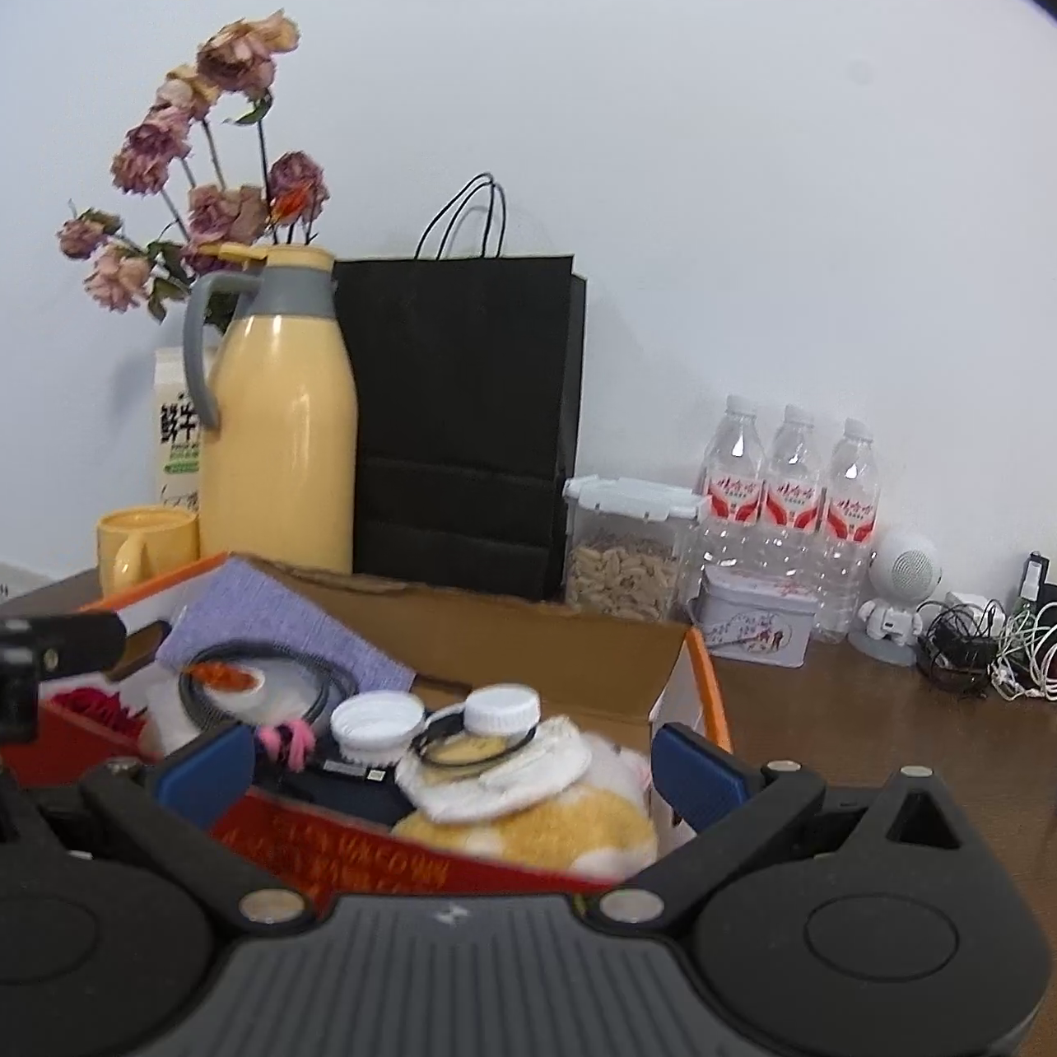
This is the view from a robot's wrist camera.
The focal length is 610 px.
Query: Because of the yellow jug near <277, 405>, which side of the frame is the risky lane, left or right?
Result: left
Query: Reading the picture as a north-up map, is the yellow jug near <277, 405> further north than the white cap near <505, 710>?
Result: yes
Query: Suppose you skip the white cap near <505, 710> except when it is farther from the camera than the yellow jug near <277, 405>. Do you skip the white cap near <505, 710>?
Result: yes
